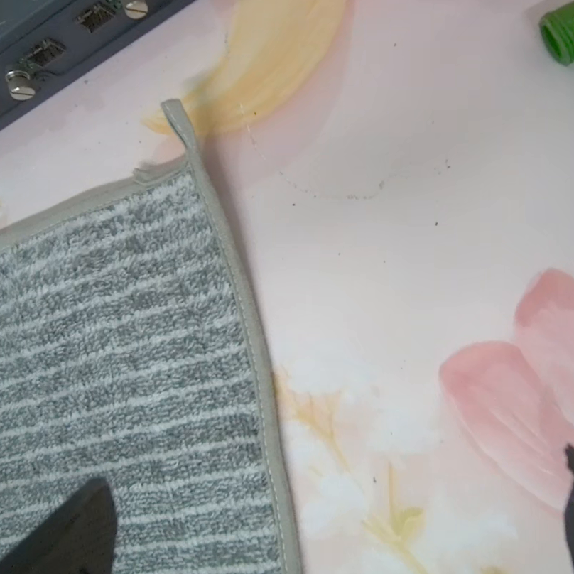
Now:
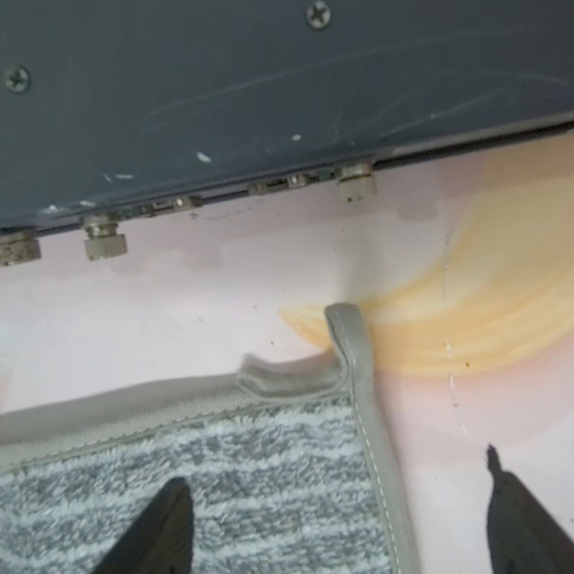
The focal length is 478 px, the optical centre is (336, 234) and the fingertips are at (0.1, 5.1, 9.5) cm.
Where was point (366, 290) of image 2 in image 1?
[187, 89]
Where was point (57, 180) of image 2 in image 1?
out of view
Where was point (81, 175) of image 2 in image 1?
out of view
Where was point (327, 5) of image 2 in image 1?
out of view
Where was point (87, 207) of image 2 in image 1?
out of view
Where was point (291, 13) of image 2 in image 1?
out of view
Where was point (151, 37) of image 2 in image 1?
out of view
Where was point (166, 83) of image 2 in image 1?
out of view
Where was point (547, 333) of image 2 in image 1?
[299, 74]
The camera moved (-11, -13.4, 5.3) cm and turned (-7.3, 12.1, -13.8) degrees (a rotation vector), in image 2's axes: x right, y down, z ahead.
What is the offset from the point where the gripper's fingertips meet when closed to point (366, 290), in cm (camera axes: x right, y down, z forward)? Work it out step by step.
Match in image 1: (187, 89)
Lens distortion: small
Corrected for the turn = (187, 89) rotated by (7.3, -12.1, 13.8) degrees = (110, -47)
Parallax in y = -47 - 290 = -337 px
Pixels from centre = -47 - 234 = -281 px
Depth = (focal length * move down - pixels from centre * move ahead) / parallax = (478 * (-13.4) - (-281) * 5.3) / (-337) = (-6405.2 - (-1489.3)) / (-337) = -4915.9 / (-337) = 14.6 cm
Right of the camera = (x - centre x) * depth / focal length = (366 - 336) * 14.6 / 478 = 0.9 cm
Down from the camera = (y - centre y) * depth / focal length = (290 - 234) * 14.6 / 478 = 1.7 cm
From the fingertips = (right, down, depth) - fingertips = (0.9, 1.7, 14.6) - (0.1, 5.1, 9.5) = (0.8, -3.4, 5.1) cm
Between the fingers? no
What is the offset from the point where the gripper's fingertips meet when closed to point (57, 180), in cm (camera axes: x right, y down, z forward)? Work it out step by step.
Match in image 1: out of view, so can't triangulate
Depth by eye: about 10.8 cm
Right of the camera = (x - centre x) * depth / focal length = (57 - 336) * 10.8 / 478 = -6.3 cm
Down from the camera = (y - centre y) * depth / focal length = (180 - 234) * 10.8 / 478 = -1.2 cm
From the fingertips = (right, down, depth) - fingertips = (-6.3, -1.2, 10.8) - (0.1, 5.1, 9.5) = (-6.4, -6.3, 1.3) cm
Between the fingers? no
